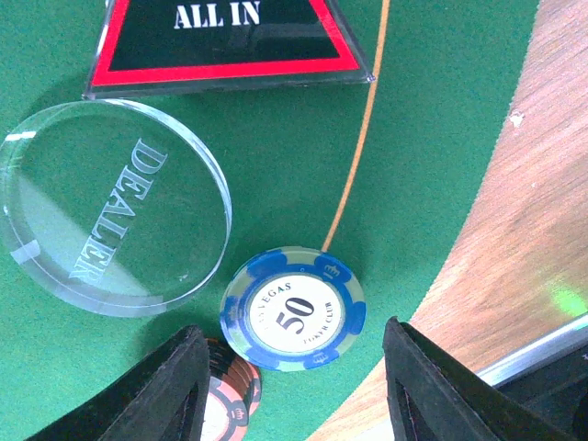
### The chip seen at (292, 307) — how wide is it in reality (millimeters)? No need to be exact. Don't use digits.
Forty-one millimetres.

